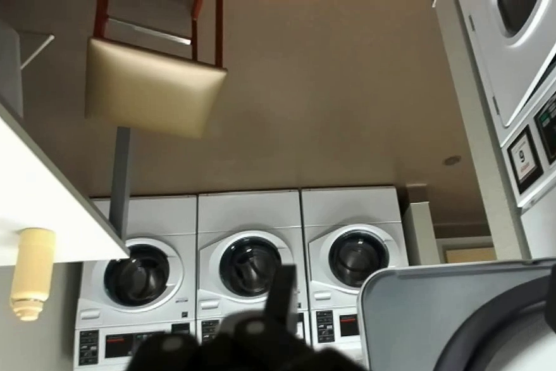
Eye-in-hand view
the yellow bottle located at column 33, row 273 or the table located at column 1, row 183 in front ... The table
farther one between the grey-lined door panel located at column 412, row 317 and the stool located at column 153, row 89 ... The stool
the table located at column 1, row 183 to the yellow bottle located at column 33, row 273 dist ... 39.8 centimeters
